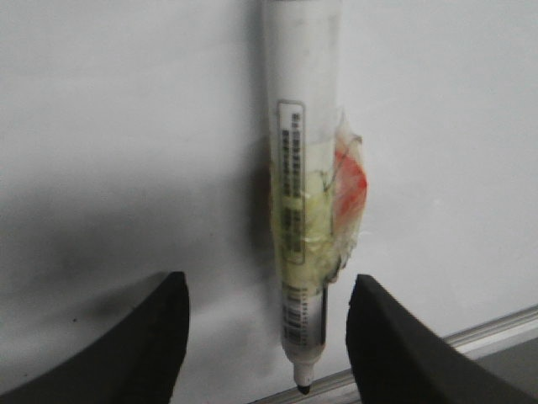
Measured in the wrist cam image, the marker seen at (301, 27)'s vertical distance from the end effector's aim line is 72 mm up.
Measured from the camera, the marker seen at (301, 27) is 77 mm away.
The side offset from the fingertips to the marker seen at (301, 27) works out to 6 mm right.
